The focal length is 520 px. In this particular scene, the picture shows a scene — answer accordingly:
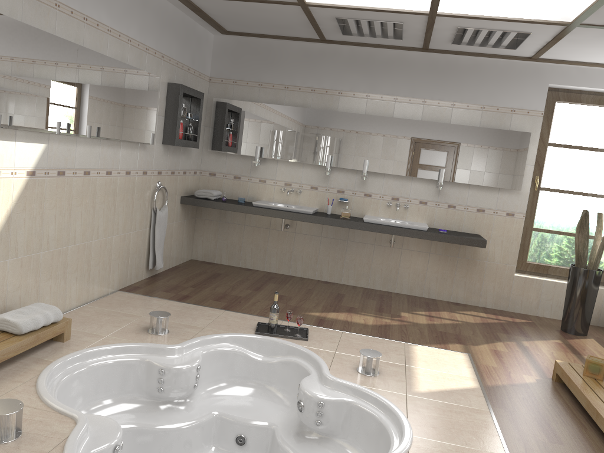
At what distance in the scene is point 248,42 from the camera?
5863 millimetres

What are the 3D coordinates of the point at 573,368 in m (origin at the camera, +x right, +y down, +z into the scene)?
(1.90, 0.99, 3.66)

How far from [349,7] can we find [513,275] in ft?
10.7

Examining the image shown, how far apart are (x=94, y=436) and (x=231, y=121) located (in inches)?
161

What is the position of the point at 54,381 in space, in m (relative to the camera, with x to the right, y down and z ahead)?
(-1.37, 0.86, 2.90)

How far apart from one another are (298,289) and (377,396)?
243cm

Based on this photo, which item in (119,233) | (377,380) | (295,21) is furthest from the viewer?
(295,21)

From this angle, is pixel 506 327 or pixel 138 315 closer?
pixel 138 315

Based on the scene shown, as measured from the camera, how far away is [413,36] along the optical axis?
4911 mm

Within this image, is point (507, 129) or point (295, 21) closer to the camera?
point (295, 21)

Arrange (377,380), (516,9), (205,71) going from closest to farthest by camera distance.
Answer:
(377,380), (516,9), (205,71)

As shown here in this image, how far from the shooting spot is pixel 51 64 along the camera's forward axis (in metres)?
3.22

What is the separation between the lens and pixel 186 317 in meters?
4.11

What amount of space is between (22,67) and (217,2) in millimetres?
2108

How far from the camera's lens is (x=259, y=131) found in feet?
19.2

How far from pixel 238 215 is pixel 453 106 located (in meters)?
2.67

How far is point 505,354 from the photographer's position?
4202mm

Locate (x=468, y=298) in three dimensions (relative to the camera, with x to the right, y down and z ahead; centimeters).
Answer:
(182, 78, 571)

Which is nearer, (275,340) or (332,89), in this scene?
(275,340)

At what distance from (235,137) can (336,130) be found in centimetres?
115

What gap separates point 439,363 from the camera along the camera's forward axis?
381 centimetres

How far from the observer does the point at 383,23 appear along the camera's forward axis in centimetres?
492

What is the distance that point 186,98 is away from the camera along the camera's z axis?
5.39 metres
